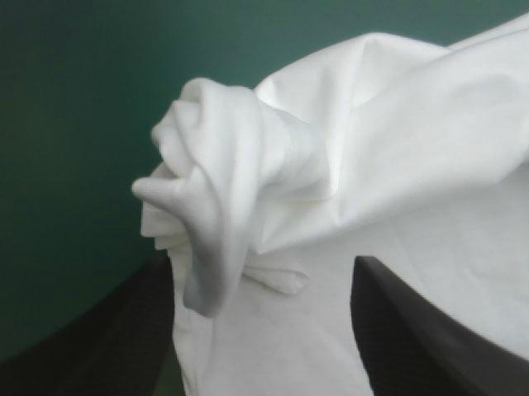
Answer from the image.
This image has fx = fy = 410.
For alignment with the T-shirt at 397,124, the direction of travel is right.
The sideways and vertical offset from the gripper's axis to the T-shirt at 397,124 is 66 mm right and 25 mm up.
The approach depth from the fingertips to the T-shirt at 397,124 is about 97 mm.
